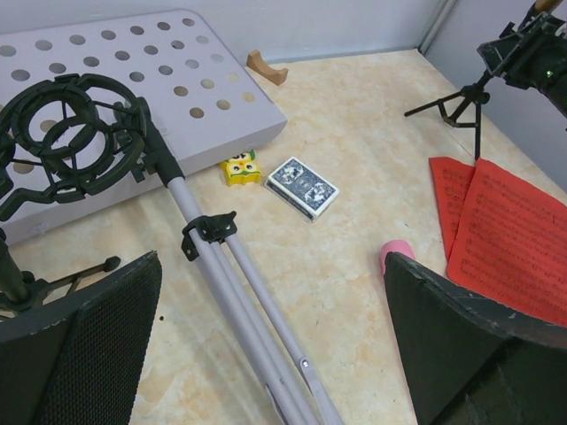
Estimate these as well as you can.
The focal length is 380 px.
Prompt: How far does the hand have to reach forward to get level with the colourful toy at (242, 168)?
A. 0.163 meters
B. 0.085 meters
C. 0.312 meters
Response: C. 0.312 meters

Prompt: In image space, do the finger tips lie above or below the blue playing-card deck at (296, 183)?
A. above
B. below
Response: B. below

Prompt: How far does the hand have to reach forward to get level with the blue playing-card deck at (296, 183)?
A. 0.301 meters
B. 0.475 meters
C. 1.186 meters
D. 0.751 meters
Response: A. 0.301 meters

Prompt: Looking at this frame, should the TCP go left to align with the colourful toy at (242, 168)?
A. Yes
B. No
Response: A. Yes

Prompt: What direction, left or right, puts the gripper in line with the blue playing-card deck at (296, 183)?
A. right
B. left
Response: A. right

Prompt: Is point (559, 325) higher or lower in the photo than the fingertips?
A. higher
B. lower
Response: B. lower

